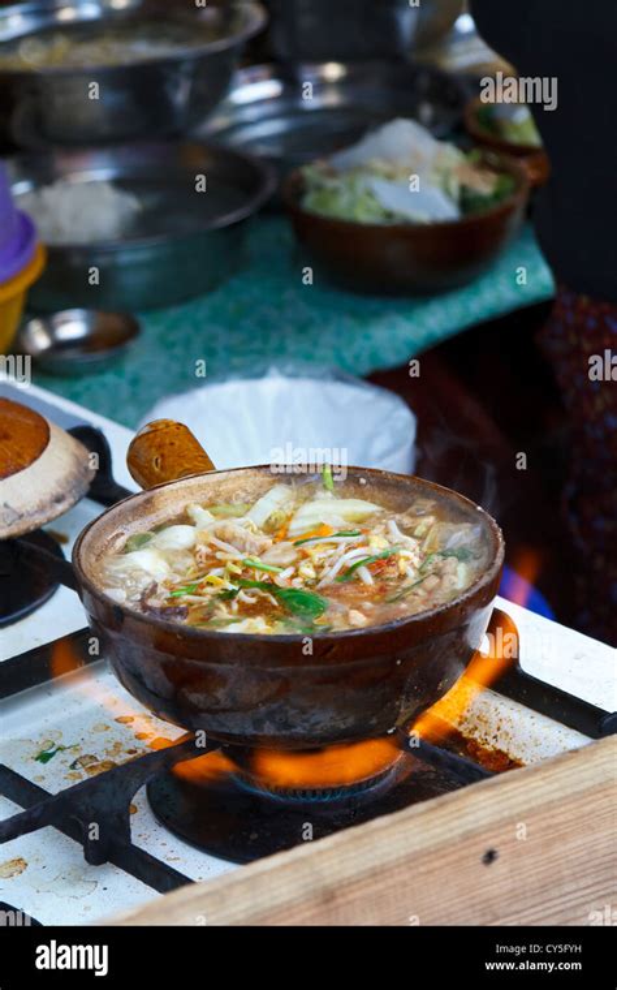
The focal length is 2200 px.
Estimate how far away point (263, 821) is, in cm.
115.1
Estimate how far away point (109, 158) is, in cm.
206.8
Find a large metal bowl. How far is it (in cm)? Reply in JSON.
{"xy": [160, 228], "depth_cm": 198.3}
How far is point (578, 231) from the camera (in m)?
1.601
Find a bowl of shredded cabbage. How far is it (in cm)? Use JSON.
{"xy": [406, 211], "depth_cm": 194.4}
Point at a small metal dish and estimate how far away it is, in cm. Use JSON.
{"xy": [77, 340], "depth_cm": 191.9}
